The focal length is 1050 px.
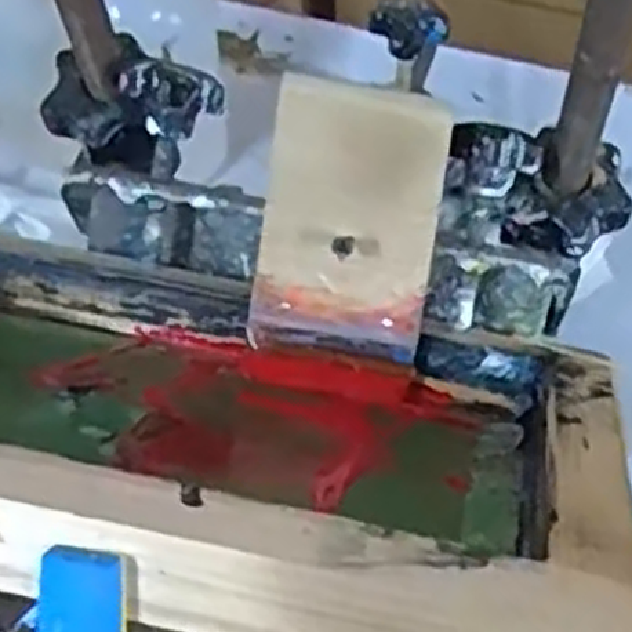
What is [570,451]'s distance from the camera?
0.31 m

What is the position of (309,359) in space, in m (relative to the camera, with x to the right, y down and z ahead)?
(-0.002, 0.017, 0.395)

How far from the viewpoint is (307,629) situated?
235mm

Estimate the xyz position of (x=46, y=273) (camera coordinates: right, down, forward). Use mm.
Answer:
(-105, -16, 424)

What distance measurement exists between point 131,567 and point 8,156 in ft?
1.62

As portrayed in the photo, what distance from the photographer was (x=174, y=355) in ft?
1.31

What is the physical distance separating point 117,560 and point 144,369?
0.16 meters

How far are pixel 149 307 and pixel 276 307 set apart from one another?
2.49 inches

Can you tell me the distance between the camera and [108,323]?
1.379ft

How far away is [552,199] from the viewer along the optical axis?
1.344 feet

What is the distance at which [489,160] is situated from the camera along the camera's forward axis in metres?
0.38

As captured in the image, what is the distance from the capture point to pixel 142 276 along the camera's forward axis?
1.387 ft

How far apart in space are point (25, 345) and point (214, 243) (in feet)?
0.29

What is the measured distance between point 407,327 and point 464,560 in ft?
0.50

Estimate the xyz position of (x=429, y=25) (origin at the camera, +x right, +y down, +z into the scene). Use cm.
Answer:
(5.5, -13.7, 51.0)

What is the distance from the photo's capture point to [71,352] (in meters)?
0.40

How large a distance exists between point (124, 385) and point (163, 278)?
0.06m

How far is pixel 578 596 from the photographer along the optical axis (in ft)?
0.77
